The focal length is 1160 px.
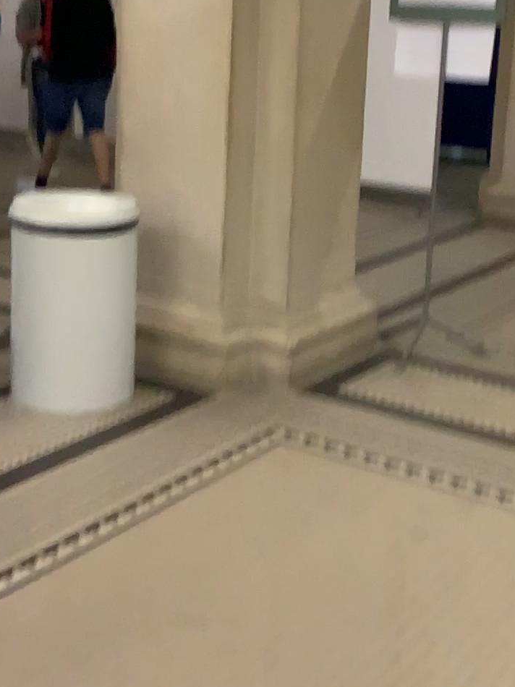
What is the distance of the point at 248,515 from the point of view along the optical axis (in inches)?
136

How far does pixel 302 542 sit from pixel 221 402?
117 centimetres

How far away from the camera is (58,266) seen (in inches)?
159

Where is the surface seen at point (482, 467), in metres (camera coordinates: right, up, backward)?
(0.74, -0.41, -3.87)

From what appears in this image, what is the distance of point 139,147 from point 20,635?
2264 millimetres

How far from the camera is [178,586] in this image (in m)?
3.05

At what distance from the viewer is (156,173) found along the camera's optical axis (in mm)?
4530

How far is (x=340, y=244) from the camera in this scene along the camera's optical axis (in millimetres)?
4814

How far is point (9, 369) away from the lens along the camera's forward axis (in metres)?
4.65

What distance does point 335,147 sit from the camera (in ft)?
15.1

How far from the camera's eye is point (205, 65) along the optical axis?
432 cm

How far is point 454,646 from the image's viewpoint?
2822 mm

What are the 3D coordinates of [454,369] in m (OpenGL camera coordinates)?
(0.82, -0.11, -4.83)

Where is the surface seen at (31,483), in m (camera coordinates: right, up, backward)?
(-0.69, -0.42, -3.65)
